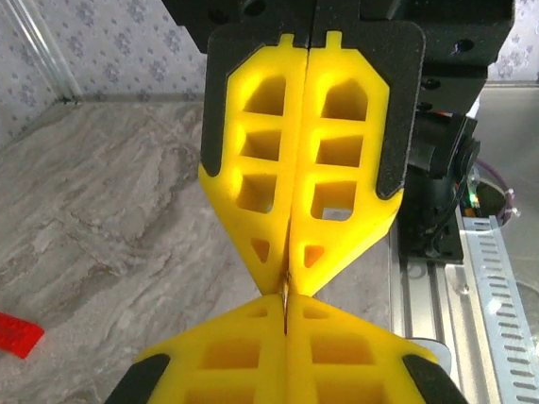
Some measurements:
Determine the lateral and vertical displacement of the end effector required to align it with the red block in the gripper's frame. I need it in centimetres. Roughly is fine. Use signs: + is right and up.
-29, -25
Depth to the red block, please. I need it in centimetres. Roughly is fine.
39
